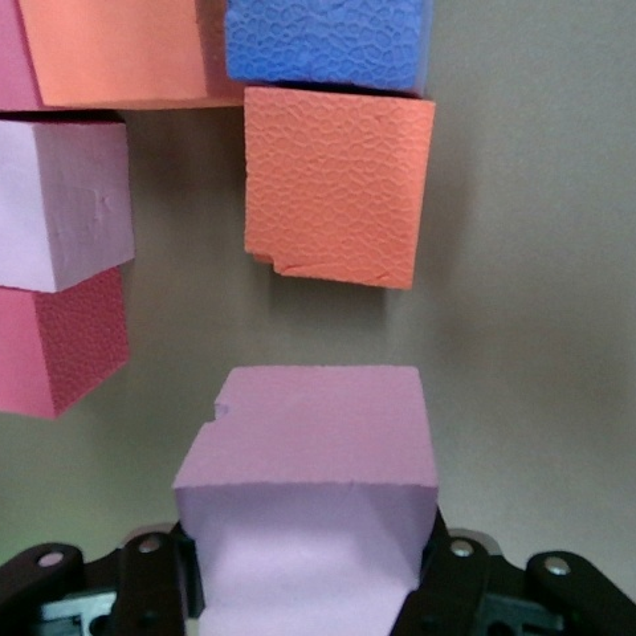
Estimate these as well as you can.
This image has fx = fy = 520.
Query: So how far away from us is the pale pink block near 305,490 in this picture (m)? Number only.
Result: 0.113
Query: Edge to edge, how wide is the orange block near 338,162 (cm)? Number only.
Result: 5.7
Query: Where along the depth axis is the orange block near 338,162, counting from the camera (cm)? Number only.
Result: 16.3
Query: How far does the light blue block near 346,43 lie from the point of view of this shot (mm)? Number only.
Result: 148
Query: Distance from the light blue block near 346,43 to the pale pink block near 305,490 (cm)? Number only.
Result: 12.4
